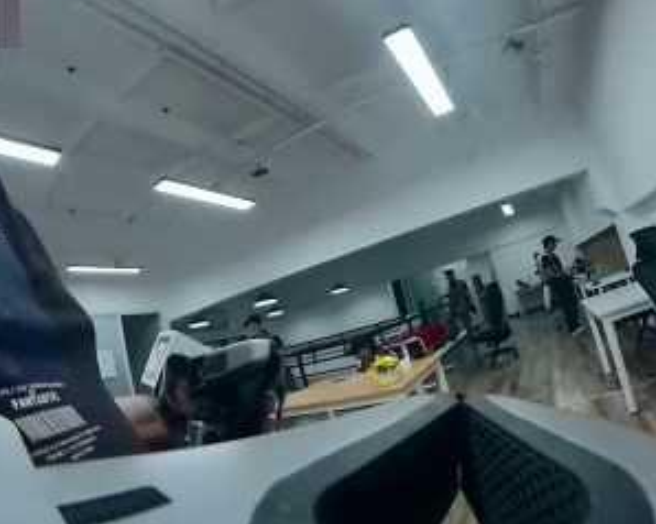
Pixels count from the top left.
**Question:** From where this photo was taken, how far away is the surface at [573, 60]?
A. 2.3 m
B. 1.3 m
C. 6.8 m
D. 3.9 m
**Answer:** A.

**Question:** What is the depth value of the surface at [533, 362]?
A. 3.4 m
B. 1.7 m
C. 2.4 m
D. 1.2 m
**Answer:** A.

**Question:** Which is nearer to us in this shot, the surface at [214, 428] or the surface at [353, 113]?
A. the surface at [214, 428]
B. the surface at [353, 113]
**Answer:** A.

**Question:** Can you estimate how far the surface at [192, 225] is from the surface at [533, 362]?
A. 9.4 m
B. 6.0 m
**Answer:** B.

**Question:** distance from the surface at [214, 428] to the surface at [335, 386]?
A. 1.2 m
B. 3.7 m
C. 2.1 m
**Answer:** C.

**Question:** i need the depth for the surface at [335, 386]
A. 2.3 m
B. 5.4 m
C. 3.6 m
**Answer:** A.

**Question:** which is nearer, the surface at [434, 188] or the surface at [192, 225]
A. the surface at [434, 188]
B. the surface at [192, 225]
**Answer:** A.

